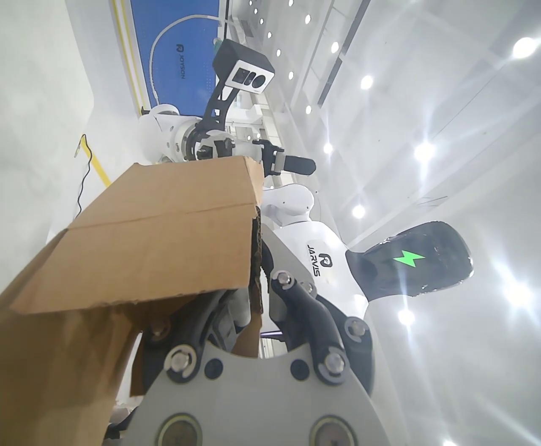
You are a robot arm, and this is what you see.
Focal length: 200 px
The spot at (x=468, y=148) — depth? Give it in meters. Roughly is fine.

Around 2.9 m

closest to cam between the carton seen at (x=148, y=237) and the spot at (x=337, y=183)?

The carton seen at (x=148, y=237)

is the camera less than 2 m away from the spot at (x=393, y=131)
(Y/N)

N

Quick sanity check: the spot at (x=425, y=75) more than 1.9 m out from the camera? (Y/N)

Y

